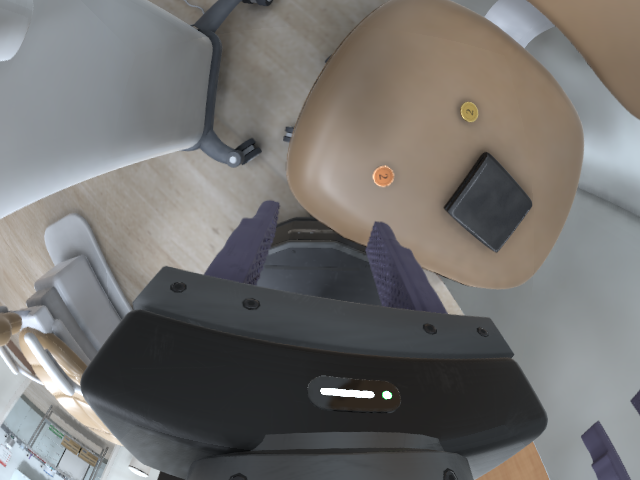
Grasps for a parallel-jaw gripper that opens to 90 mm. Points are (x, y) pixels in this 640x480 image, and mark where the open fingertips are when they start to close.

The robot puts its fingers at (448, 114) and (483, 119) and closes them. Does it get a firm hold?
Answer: Yes

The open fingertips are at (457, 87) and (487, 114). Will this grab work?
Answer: No

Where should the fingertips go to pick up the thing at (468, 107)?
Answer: [[454, 98], [478, 125]]

